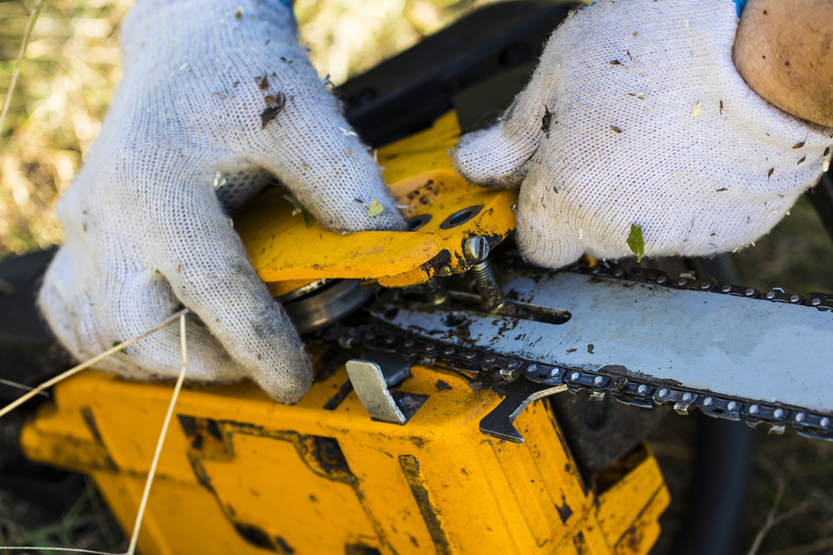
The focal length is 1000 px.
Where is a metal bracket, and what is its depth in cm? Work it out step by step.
Location: (514, 408)
Endpoints: (484, 434), (542, 383)
Apparent span = sqrt((542 - 484)**2 + (434 - 383)**2) = 77 px
Real span ~ 2.9 cm
Depth = focal length * real span / apparent span = 1000 * 2.9 / 77 = 37.7 cm
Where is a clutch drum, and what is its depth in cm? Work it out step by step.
Location: (324, 302)
Endpoints: (287, 312), (375, 288)
Apparent span = sqrt((375 - 287)**2 + (312 - 288)**2) = 91 px
Real span ~ 4.1 cm
Depth = focal length * real span / apparent span = 1000 * 4.1 / 91 = 45.1 cm
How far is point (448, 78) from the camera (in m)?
0.559
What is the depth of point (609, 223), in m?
0.375
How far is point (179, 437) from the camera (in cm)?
48.0
